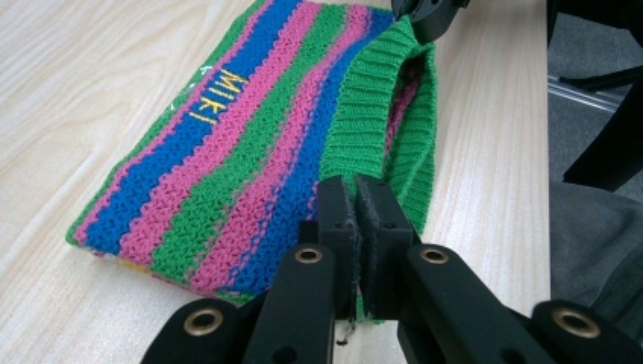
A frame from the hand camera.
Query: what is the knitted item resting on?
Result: It's lying on the light wood-grain table.
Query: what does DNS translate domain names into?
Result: IP addresses
Query: please estimate depth for the spot at pixel (x=313, y=255)
[centimeters] Number only.
Result: 7
Query: Check if the spot at pixel (x=472, y=193) is closer to camera than the spot at pixel (x=540, y=41). Yes or no?
Result: yes
Query: Which is more close to camera, the spot at pixel (x=481, y=234) or the green ribbed cuff at (x=364, y=128)?
Result: green ribbed cuff at (x=364, y=128)
Query: how far away is the spot at pixel (x=138, y=316) from the camera in this shot
[centimeters] Number only.
Result: 13
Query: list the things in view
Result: striped knit item, table, black grippers, grey fabric, floor
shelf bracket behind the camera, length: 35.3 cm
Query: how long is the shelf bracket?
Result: The shelf bracket is 35.3 cm long.
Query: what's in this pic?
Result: A striped knitted garment in green, pink and blue lies on a light wood table, with black gripper jaws at its ribbed edge.
